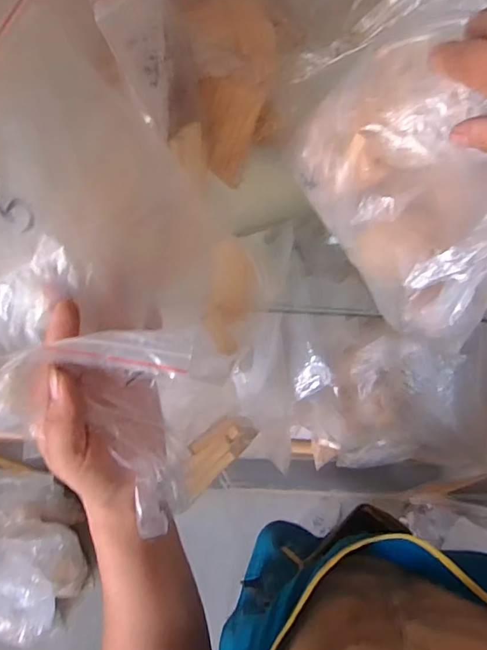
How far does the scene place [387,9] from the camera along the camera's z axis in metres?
0.442

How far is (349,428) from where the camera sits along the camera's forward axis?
0.769m

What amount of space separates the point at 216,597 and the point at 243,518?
0.759 feet

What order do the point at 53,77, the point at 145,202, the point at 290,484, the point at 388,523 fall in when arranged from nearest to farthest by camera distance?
the point at 53,77 → the point at 145,202 → the point at 388,523 → the point at 290,484

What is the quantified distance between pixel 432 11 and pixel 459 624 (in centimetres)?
41.5

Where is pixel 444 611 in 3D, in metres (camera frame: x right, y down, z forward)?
(0.130, 0.185, 0.293)

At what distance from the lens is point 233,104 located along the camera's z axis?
0.424 metres

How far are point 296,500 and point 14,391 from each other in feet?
4.454

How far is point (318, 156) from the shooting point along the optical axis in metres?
0.379

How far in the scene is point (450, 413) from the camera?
0.637m

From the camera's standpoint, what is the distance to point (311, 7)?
0.533 meters

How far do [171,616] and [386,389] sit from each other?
487 millimetres

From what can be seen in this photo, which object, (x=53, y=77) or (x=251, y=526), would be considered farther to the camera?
(x=251, y=526)

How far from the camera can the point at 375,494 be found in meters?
1.477

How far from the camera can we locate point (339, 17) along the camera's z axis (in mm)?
535

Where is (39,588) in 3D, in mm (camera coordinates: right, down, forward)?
(-562, 727, 1272)

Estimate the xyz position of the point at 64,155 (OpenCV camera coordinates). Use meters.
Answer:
(-0.111, -0.105, 0.297)

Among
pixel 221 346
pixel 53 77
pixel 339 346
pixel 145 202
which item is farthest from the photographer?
pixel 339 346

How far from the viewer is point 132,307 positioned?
343 millimetres

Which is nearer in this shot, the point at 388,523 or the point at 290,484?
the point at 388,523

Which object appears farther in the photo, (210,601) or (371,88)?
(210,601)

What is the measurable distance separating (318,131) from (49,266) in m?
0.234

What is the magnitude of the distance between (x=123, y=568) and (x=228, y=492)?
1.121 m
